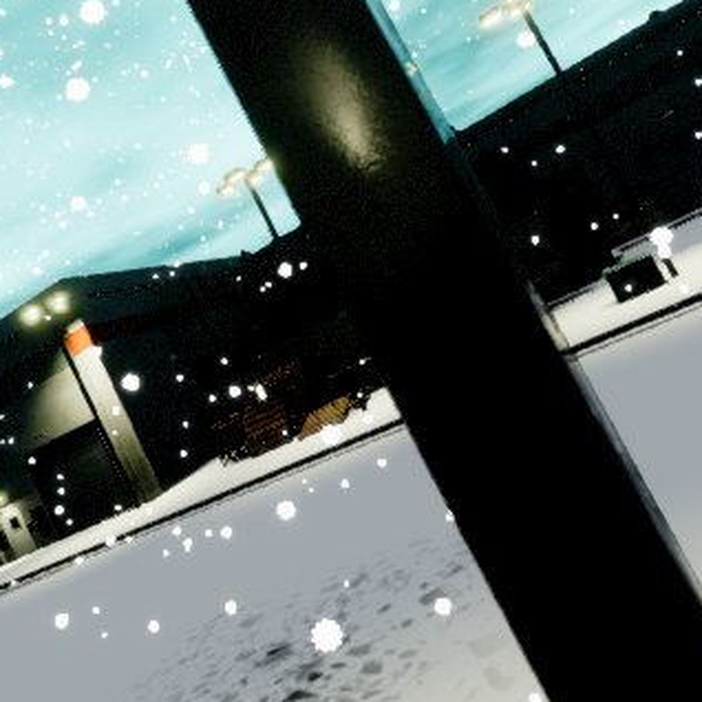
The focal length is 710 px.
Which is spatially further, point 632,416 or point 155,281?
point 155,281

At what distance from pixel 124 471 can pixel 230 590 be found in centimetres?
1854

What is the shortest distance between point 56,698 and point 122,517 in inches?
748

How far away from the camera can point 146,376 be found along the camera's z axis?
1346 inches

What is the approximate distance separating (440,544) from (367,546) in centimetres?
174

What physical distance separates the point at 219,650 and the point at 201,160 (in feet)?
26.7

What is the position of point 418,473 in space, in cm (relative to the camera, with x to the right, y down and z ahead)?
(123, 247, 1516)

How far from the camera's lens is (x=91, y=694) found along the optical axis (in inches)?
430

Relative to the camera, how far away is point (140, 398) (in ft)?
108

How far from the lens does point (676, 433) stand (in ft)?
35.4

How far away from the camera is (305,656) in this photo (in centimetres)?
890

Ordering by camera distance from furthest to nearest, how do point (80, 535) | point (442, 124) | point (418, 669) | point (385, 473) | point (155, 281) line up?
point (155, 281) → point (80, 535) → point (385, 473) → point (418, 669) → point (442, 124)

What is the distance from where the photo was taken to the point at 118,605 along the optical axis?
51.8 feet

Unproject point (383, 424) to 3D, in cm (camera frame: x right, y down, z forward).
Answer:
(74, 212, 2141)

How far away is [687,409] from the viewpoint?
38.1 feet

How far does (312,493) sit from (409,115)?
1774 centimetres

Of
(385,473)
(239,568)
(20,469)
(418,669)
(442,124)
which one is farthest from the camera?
(20,469)

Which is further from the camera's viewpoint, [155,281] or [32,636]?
[155,281]

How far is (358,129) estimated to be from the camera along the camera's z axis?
767 millimetres

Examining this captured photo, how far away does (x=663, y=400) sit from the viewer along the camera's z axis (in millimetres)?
12561

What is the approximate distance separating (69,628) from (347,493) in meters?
7.10

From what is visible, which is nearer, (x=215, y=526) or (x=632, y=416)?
(x=632, y=416)

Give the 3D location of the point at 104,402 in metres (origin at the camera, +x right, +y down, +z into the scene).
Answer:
(-11.48, 2.39, 31.38)
